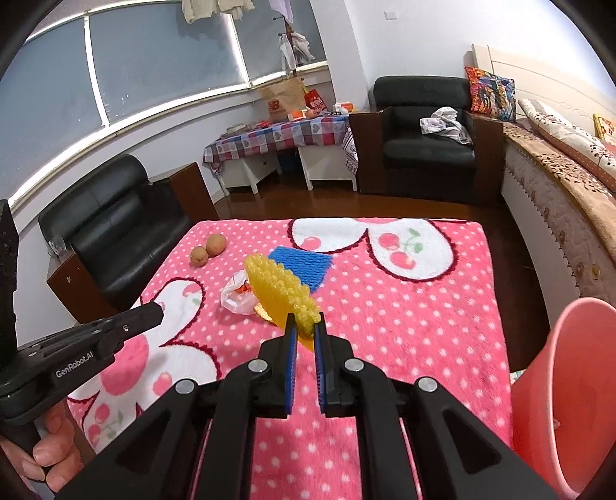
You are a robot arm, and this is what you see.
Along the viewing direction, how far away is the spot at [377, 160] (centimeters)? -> approx. 125.6 centimeters
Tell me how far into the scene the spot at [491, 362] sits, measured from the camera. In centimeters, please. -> approx. 14.5 centimeters
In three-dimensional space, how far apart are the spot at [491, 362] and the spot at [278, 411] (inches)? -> approx. 7.6 inches
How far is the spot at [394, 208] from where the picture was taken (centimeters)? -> approx. 128.7 centimeters
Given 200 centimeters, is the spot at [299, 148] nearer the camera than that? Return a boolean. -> true
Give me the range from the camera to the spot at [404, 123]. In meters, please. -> approx. 1.303 meters
